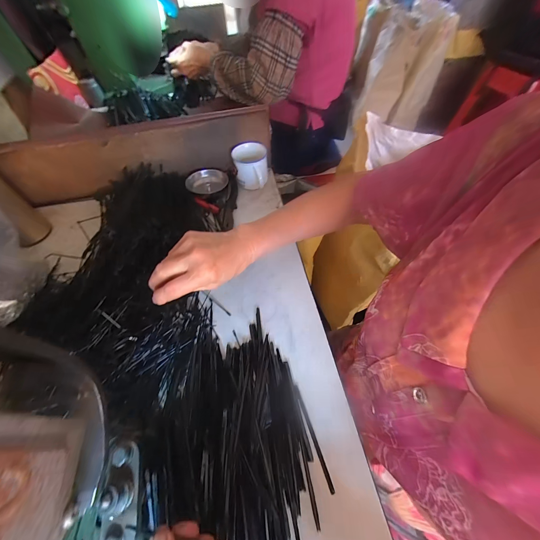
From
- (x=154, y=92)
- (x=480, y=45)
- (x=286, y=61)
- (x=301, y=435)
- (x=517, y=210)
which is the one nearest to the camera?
(x=517, y=210)

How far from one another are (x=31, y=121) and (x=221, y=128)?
1.856 ft

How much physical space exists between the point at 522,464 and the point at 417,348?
8.2 centimetres

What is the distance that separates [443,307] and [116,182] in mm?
568

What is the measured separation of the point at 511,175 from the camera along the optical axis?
0.558 feet

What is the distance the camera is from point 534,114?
0.546 ft

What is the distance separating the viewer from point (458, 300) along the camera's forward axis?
0.174 metres

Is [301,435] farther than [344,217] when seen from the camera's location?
No

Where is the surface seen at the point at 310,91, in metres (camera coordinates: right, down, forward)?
(0.125, -0.557, 0.769)

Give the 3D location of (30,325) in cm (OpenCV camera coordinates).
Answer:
(-32.6, 7.6, 33.7)

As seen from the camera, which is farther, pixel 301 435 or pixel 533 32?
pixel 533 32

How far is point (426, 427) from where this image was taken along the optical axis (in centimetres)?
19.8

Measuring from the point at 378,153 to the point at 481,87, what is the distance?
131.5 centimetres

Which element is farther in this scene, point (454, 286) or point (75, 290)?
point (75, 290)

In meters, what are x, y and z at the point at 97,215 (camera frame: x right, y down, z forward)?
(-0.330, -0.105, 0.474)

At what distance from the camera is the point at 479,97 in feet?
4.701

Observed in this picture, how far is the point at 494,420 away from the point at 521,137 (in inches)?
7.35

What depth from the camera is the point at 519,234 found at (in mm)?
155

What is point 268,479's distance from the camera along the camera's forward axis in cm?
23.9

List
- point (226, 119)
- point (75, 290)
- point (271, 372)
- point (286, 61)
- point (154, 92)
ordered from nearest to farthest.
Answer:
point (271, 372) → point (75, 290) → point (226, 119) → point (286, 61) → point (154, 92)

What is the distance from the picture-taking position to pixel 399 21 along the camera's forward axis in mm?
1312

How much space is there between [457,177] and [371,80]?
6.413 feet

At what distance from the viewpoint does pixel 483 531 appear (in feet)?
0.518
